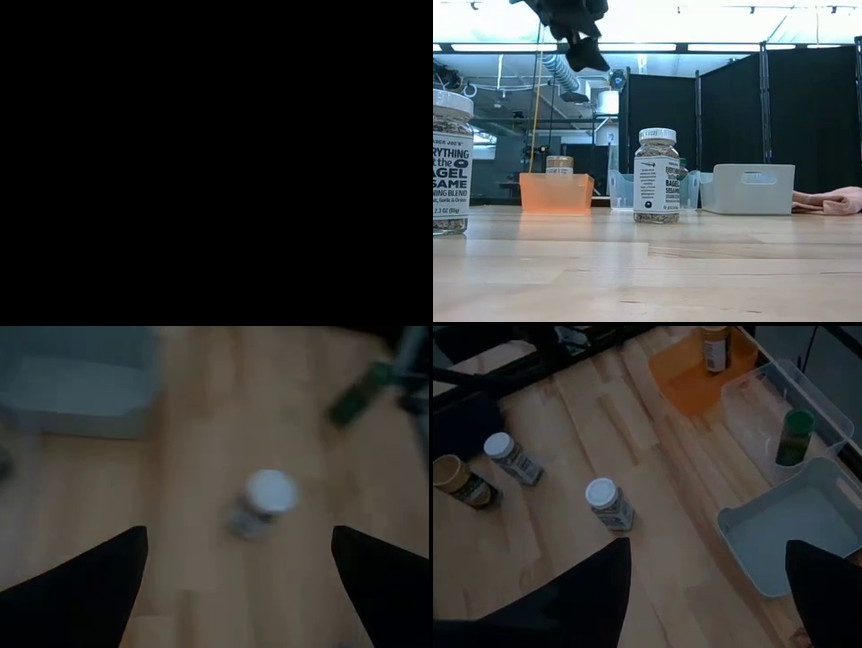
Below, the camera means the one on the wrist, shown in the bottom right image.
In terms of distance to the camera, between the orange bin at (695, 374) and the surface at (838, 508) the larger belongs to the orange bin at (695, 374).
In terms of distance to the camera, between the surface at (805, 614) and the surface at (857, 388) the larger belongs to the surface at (857, 388).
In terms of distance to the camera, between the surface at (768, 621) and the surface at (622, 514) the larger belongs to the surface at (622, 514).
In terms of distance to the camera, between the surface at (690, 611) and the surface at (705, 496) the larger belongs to the surface at (705, 496).
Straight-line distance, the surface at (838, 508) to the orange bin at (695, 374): 0.392 metres.
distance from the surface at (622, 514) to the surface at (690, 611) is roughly 0.177 metres
